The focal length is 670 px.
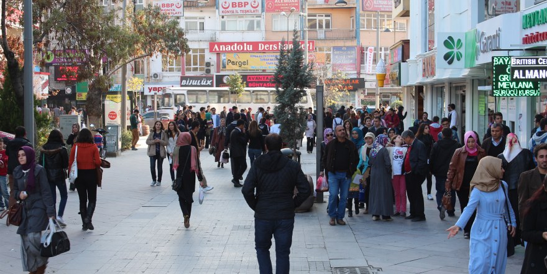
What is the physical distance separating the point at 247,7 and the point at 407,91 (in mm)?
24959

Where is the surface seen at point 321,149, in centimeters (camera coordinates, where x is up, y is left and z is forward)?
(-24, -92, 1293)

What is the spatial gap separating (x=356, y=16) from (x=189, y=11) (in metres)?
15.1

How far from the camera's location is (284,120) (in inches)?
531

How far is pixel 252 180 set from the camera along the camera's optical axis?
6.67 m

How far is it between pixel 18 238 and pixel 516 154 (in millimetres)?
7302

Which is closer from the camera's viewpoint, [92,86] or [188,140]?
[188,140]

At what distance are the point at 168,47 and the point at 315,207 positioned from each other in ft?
46.3

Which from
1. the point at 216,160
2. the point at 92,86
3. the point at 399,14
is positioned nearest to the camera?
the point at 216,160

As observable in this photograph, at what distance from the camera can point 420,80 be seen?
2778cm

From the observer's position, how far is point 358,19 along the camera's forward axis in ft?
196

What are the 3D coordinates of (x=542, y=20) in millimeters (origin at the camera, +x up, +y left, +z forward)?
(2408, -5584, 13844)

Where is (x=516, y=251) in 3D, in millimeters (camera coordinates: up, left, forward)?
(-1566, -3332, 9148)

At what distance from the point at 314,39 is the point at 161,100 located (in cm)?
1778

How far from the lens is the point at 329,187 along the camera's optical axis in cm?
1123

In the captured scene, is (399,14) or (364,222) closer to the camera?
(364,222)

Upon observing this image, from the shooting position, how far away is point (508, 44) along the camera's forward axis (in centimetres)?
1538

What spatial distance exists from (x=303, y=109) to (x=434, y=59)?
1218cm

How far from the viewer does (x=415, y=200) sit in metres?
11.6

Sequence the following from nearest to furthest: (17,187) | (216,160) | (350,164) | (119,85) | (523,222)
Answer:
(523,222) → (17,187) → (350,164) → (216,160) → (119,85)

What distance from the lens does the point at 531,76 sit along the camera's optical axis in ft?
36.8

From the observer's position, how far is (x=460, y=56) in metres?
19.1

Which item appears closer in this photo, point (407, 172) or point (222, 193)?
point (407, 172)
